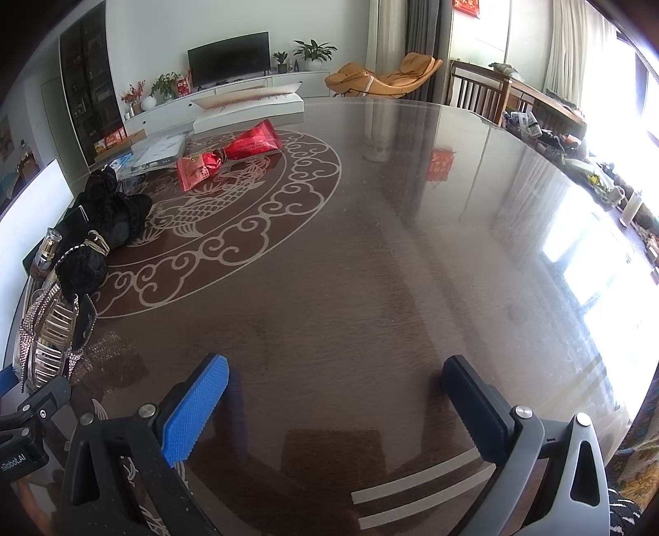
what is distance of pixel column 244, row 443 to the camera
9.3 centimeters
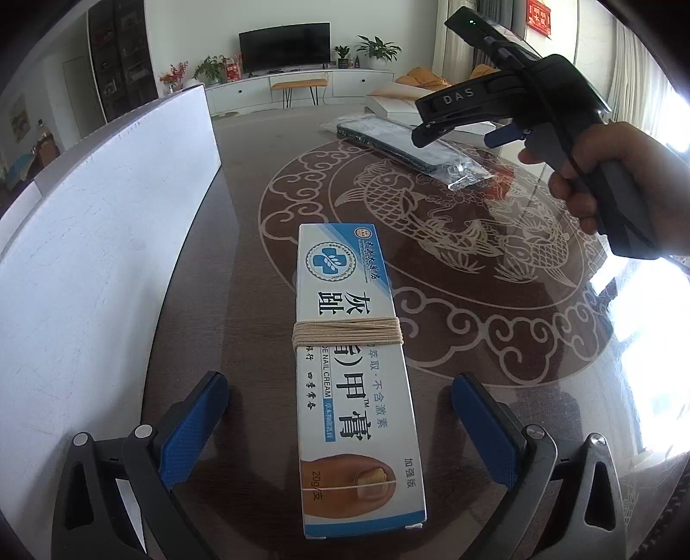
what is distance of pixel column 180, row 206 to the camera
16.9 centimeters
